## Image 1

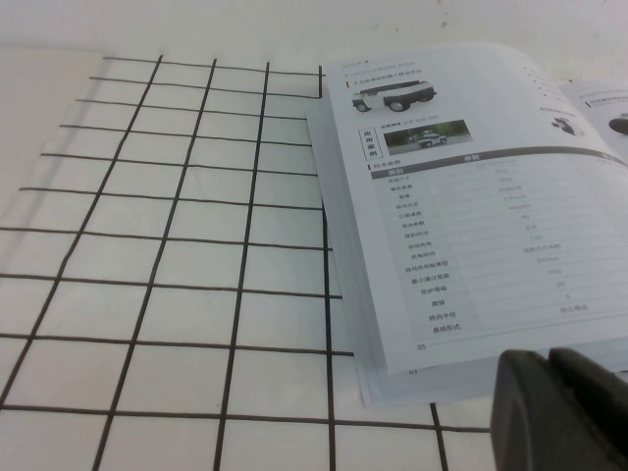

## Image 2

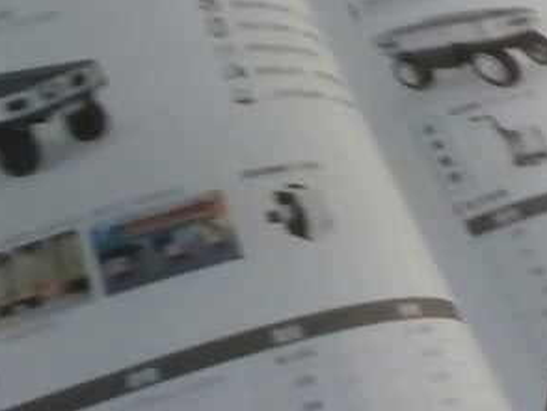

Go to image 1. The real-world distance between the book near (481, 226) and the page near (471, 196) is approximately 0.023 m.
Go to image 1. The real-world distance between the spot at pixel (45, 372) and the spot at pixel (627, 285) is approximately 0.270 m.
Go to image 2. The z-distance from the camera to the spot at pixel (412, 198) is 0.416 m.
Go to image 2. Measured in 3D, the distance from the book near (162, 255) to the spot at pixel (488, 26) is 0.197 m.
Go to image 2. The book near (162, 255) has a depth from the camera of 0.346 m.
